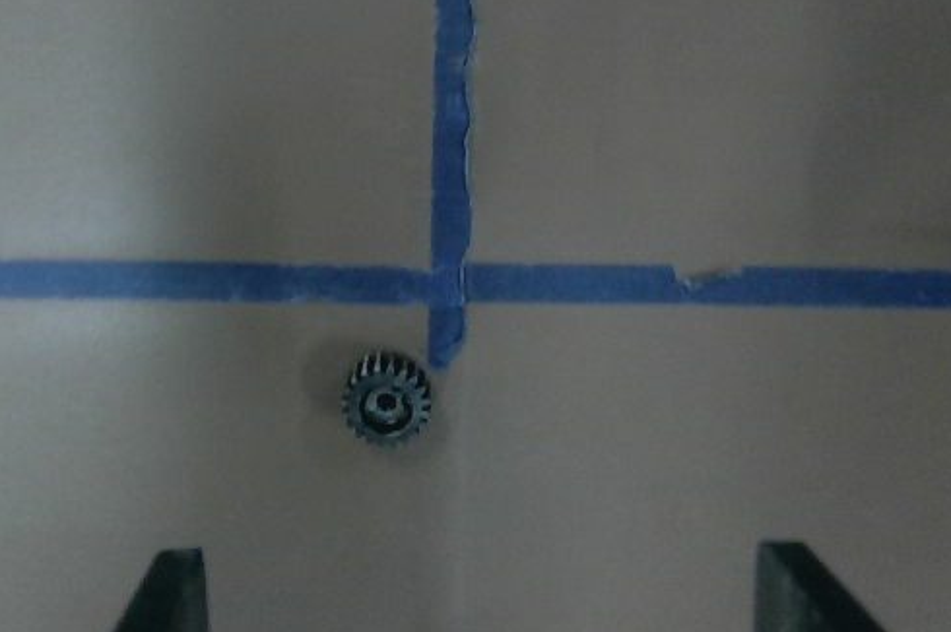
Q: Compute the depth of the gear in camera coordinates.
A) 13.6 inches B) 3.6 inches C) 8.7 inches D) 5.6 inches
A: C)
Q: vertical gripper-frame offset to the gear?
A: Up 0.4 inches.
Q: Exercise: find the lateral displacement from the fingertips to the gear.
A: Left 0.7 inches.
